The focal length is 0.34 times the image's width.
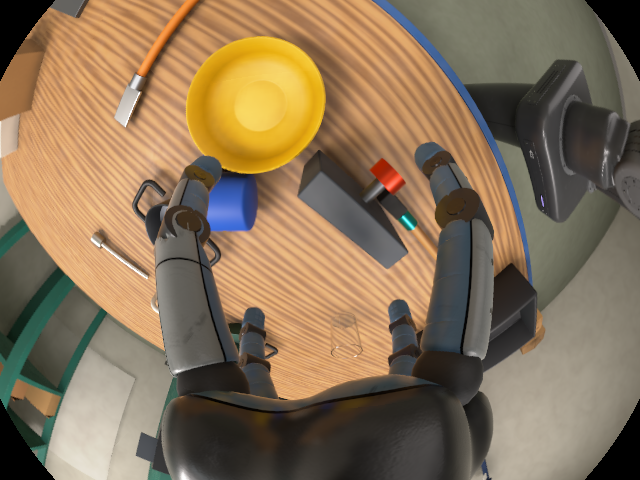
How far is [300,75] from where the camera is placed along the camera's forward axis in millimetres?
185

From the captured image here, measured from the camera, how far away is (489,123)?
0.364 metres

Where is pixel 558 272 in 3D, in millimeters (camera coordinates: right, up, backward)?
(3345, -456, -1642)

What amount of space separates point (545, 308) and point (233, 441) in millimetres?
4597

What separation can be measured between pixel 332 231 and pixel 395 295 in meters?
0.196

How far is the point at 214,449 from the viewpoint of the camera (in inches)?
0.82

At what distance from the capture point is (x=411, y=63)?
186 millimetres

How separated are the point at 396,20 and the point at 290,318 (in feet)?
1.759

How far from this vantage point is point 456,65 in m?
0.701

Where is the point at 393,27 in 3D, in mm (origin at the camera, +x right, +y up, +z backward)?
(89, 259, -159)

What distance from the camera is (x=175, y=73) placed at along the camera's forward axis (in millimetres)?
178

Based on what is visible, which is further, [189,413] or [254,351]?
[254,351]

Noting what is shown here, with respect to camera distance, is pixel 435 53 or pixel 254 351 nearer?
pixel 254 351

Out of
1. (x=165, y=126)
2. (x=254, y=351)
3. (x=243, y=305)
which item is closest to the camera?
(x=254, y=351)

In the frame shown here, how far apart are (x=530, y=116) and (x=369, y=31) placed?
0.294 metres

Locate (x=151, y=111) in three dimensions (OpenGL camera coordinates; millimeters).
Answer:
(-240, 183, -201)

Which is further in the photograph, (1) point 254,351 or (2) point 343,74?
(2) point 343,74

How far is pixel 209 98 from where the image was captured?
189 millimetres

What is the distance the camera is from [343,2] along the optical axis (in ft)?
0.466

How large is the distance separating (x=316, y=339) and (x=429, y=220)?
0.364 m

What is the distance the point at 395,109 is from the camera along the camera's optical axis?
0.222 m

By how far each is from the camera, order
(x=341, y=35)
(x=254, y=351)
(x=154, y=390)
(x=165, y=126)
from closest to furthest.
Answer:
(x=254, y=351) → (x=341, y=35) → (x=165, y=126) → (x=154, y=390)

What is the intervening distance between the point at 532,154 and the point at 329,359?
0.678 m
